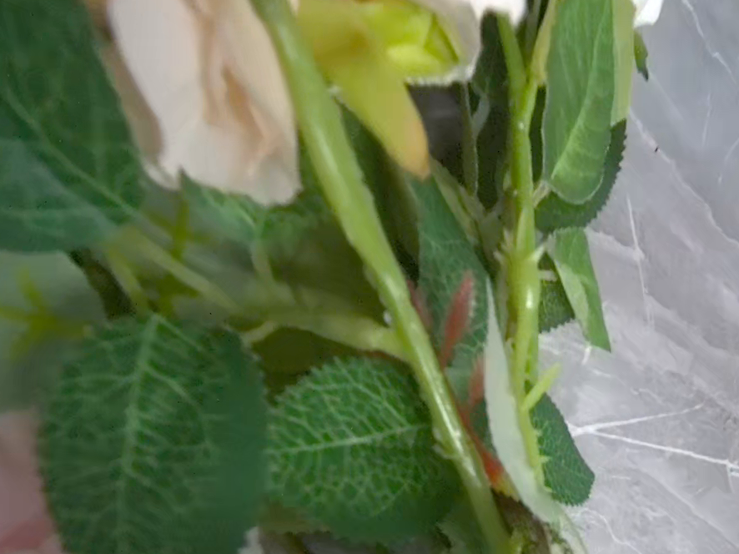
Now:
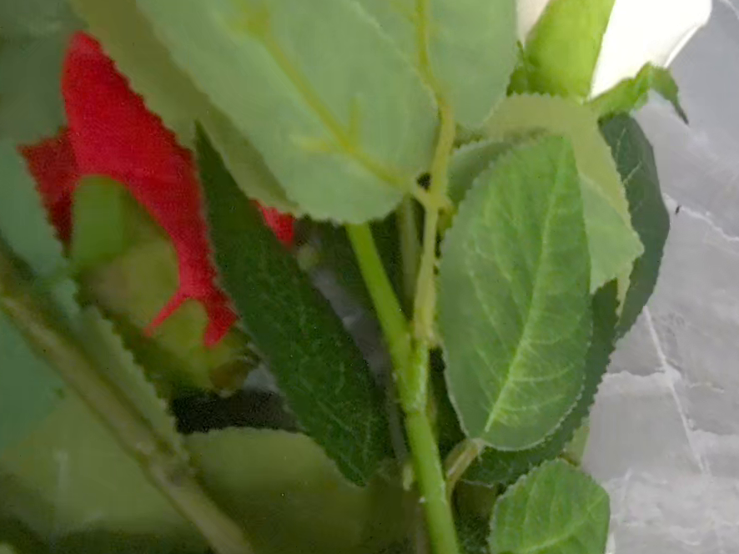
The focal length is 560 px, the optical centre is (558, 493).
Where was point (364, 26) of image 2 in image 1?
out of view
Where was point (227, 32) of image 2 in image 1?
out of view
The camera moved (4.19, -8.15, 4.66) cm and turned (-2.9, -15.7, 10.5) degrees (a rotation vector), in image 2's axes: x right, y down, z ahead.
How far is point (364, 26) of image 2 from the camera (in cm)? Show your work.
In image 1: out of view, so can't triangulate
Depth by eye ≈ 7.4 cm
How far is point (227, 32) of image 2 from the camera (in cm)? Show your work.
In image 1: out of view, so can't triangulate
Depth by eye ≈ 6.8 cm
